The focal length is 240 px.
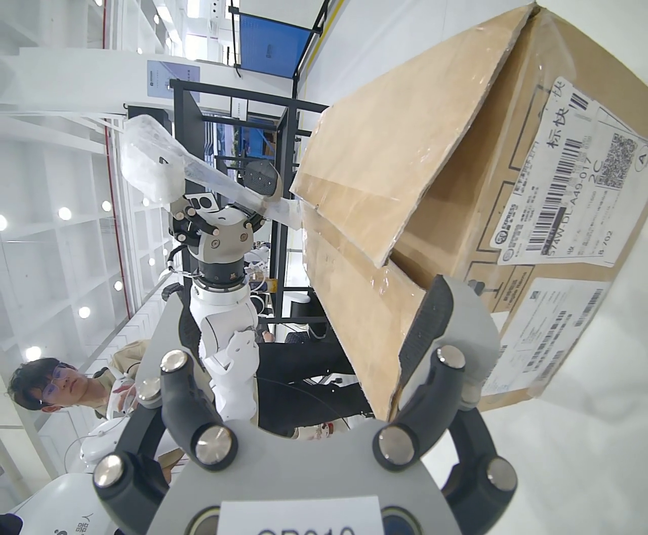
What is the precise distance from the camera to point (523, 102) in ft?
0.315

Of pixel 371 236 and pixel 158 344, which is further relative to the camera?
pixel 371 236

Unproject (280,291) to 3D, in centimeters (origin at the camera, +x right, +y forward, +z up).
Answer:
(-13.2, 95.9, -9.1)

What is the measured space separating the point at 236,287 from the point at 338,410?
2.528 feet

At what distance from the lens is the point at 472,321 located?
76 millimetres

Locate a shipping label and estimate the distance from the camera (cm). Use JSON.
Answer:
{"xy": [567, 177], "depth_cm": 11.6}

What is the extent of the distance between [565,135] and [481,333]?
11.6 centimetres

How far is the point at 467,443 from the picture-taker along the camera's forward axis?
0.070 metres

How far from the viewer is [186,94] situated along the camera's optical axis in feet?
2.407

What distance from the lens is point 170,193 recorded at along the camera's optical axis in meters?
0.240

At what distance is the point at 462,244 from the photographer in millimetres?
119

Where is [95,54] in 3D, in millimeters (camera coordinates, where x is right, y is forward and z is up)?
(-2950, 2995, 2945)

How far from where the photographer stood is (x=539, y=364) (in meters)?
0.185

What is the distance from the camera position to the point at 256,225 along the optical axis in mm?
325

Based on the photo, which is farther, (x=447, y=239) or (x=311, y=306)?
(x=311, y=306)

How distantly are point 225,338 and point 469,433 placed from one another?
345mm

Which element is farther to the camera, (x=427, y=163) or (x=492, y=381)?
(x=492, y=381)

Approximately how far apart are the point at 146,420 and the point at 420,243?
0.147 metres
